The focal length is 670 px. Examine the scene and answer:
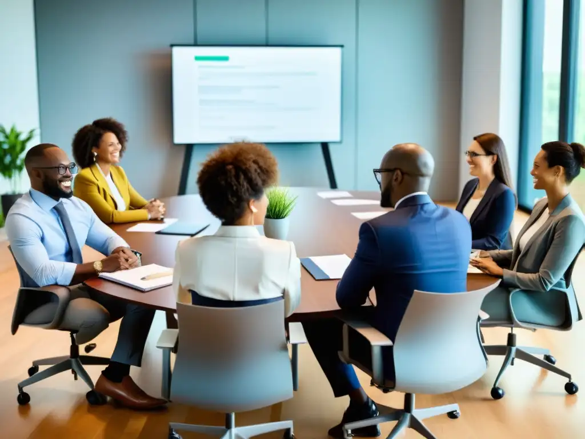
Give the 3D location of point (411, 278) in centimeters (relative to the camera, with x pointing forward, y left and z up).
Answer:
(218, -39, -19)

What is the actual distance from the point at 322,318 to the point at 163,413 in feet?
2.99

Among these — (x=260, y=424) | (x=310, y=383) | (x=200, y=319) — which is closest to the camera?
(x=200, y=319)

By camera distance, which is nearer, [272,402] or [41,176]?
[272,402]

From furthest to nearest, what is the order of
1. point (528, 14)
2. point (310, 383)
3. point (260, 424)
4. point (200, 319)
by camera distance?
point (528, 14) > point (310, 383) > point (260, 424) > point (200, 319)

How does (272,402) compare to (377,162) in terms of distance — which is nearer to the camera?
(272,402)

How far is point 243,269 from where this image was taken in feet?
6.83

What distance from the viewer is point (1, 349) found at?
360 cm

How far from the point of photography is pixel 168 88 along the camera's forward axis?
792 cm

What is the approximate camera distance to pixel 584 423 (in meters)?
2.75

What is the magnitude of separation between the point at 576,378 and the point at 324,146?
5.25 m

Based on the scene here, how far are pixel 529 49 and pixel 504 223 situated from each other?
470 centimetres

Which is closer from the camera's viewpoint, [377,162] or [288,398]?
[288,398]

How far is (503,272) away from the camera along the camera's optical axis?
2762 millimetres

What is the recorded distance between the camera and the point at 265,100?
310 inches

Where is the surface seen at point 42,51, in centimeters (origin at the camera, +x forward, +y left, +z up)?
(776, 290, 195)

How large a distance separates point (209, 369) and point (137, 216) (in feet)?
6.32

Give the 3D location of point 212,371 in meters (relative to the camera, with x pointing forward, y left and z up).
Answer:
(2.11, 0.25, -0.48)

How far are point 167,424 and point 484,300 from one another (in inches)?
56.5

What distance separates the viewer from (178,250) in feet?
7.04

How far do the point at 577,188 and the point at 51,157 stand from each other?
4.83m

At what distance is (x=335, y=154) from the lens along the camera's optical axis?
325 inches

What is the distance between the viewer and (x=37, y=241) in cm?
275
